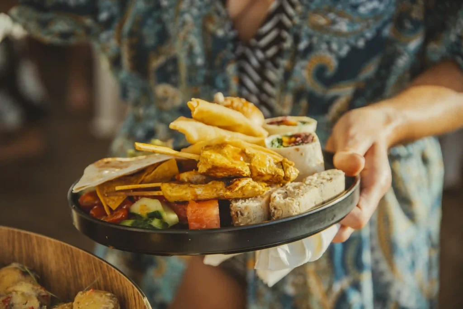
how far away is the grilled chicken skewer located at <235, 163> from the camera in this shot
619 mm
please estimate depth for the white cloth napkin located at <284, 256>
633 mm
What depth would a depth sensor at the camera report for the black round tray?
541 mm
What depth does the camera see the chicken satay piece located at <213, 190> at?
602 mm
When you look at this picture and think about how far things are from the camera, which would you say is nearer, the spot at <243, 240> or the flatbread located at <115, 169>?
The spot at <243, 240>
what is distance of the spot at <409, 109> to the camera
847 mm
